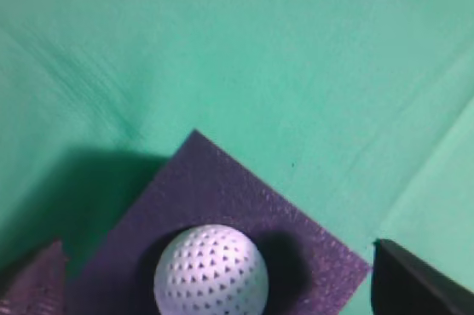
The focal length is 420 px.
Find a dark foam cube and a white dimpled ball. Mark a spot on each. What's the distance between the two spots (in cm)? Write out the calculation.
Dark foam cube: pixel (302, 230), depth ≈ 15.5 cm
White dimpled ball: pixel (210, 284), depth ≈ 13.9 cm
Offset in the image plane ≈ 3.7 cm
Depth offset = 15.5 - 13.9 = 1.6 cm
Straight-line distance = √(offset in the image plane² + depth offset²) = √(3.7² + 1.6²) = 4.0 cm
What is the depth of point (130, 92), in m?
0.26
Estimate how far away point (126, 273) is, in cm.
15.5
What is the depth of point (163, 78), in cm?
25.8
